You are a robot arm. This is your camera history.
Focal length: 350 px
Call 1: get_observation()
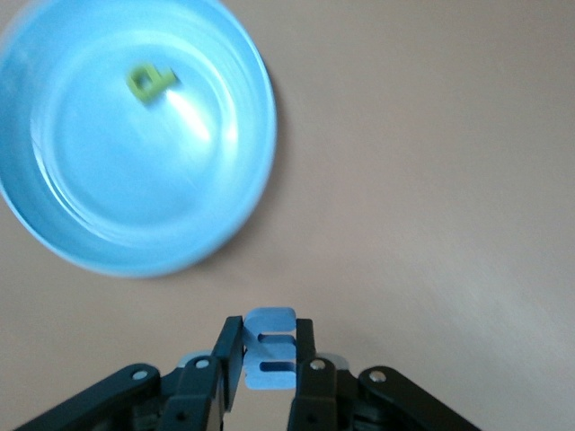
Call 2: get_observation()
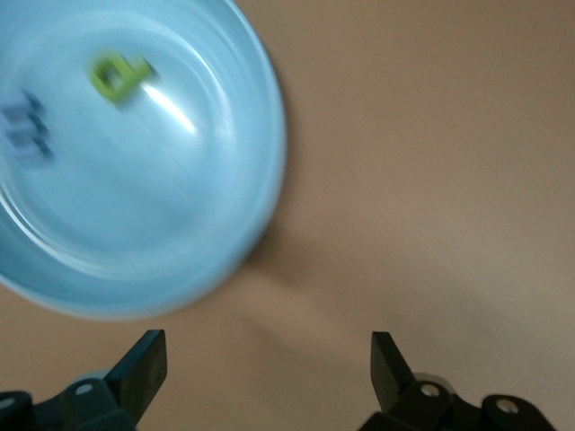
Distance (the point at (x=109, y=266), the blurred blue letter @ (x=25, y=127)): 9.4 cm.
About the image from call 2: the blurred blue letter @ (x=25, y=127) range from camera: 20.1 cm.
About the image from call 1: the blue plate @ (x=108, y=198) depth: 25.2 cm.
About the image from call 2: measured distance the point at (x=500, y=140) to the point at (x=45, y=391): 32.8 cm.
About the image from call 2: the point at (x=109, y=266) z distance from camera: 20.7 cm.
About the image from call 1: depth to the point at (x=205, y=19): 23.2 cm.
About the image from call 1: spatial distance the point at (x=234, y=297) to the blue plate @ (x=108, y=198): 11.7 cm.
